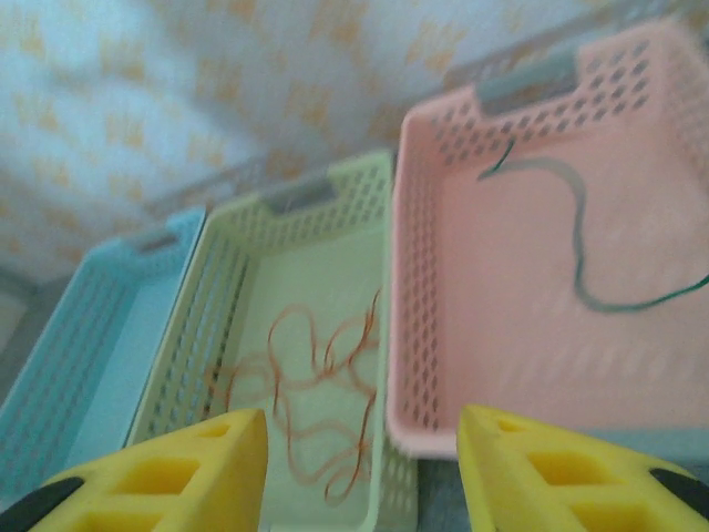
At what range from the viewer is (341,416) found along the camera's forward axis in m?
0.341

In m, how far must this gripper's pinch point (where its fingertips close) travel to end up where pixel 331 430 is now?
0.264

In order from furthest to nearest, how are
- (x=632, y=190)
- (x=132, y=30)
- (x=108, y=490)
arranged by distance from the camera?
(x=132, y=30) → (x=632, y=190) → (x=108, y=490)

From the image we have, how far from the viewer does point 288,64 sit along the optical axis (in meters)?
0.429

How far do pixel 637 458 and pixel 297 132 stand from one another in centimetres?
47.5

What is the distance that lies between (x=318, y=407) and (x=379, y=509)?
14.6cm

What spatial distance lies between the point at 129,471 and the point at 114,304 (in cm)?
56.0

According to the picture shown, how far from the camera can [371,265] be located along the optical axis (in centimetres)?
41.6

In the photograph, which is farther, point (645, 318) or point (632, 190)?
point (632, 190)

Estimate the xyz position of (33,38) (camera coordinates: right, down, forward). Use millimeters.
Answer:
(-317, -218, 418)

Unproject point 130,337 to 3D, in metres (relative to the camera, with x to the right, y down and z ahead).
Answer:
(-0.286, 0.094, 0.539)

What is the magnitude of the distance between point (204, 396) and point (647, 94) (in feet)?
1.483

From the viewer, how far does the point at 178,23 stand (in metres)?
0.401

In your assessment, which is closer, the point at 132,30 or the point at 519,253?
the point at 519,253

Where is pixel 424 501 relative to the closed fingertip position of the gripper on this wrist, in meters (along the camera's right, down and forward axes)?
(0.043, 0.122, 0.189)

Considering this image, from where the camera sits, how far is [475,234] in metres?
0.379

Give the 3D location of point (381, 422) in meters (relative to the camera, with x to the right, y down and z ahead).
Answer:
(0.012, 0.089, 0.239)

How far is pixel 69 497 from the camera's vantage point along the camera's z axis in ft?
0.198

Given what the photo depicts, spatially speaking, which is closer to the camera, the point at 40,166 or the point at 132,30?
the point at 132,30

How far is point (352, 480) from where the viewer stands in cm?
30.8

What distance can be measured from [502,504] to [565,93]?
1.208 feet

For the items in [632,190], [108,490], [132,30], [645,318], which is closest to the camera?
[108,490]

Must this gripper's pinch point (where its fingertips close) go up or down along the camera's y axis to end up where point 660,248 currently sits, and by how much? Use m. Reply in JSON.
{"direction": "up", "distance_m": 0.045}

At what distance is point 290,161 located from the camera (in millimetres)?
525

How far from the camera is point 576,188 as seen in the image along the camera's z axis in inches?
14.04

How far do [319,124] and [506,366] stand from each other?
32.4cm

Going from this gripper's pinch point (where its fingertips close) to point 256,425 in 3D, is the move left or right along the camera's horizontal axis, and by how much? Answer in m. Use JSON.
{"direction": "left", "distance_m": 0.021}
